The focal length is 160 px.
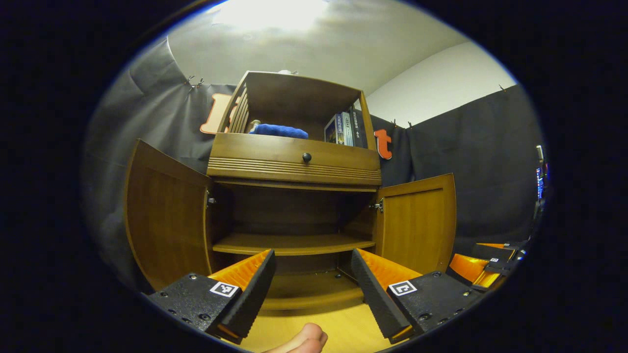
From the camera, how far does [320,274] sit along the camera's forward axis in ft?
2.274

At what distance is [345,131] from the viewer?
63.6cm

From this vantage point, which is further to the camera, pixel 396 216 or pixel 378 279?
pixel 396 216

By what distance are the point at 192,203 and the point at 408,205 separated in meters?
0.518

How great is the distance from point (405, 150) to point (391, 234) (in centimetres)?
98.6

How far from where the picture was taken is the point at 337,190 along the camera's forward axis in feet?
1.492

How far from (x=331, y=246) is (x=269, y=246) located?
195 mm

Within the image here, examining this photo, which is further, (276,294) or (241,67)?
(241,67)

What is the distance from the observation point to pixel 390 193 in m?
0.429

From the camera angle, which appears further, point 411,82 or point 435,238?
point 411,82

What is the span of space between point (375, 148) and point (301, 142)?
27.8cm

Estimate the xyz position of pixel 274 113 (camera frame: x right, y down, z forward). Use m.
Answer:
(-0.216, -0.412, 0.776)

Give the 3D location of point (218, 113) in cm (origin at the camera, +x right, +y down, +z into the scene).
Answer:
(-52.9, -40.9, 68.6)

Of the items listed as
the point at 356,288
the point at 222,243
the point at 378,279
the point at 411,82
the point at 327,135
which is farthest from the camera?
the point at 411,82

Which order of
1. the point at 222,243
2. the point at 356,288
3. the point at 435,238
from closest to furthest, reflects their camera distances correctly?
the point at 435,238 < the point at 222,243 < the point at 356,288

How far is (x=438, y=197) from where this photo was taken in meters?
0.271

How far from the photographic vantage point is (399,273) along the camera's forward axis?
0.273 ft

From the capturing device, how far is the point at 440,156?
831 mm

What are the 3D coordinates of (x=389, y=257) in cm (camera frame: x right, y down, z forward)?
(23.4, 27.5, 38.4)

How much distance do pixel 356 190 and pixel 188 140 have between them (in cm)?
83.8

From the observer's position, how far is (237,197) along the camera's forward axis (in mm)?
663

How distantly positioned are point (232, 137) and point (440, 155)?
1.211 metres

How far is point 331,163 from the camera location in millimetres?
451
